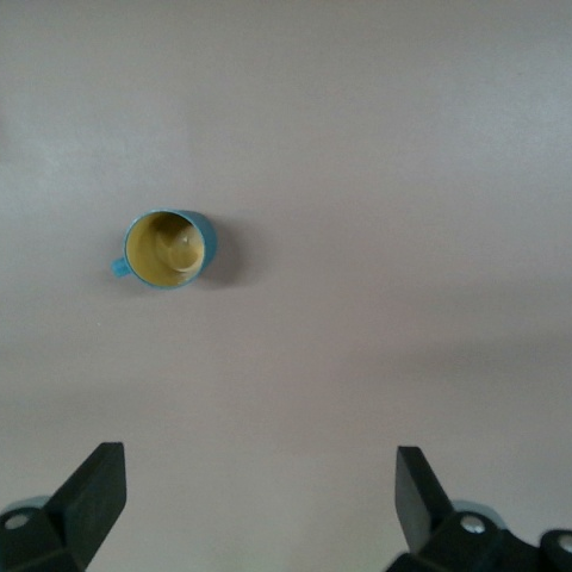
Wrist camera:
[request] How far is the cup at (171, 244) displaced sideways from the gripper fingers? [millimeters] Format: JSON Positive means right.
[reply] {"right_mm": -135}
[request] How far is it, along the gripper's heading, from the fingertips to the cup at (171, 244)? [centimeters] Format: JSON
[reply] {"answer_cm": 40.3}
